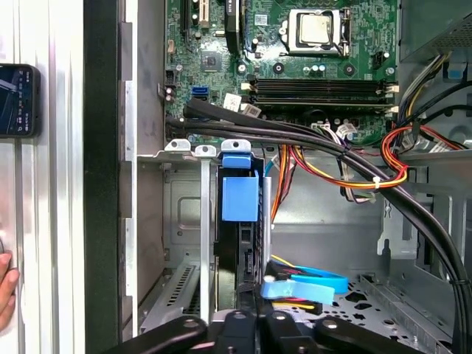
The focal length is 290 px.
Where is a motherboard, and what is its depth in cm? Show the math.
Location: (308, 63)
Endpoints: (166, 71), (395, 71)
Apparent size = 395 − 166 = 229 px
Physical size ≈ 23.9 cm
Distance = focal length × physical size / apparent size = 290 × 23.9 / 229 = 30.3 cm
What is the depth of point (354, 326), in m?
0.104
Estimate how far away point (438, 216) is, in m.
0.303
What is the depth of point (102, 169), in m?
0.155
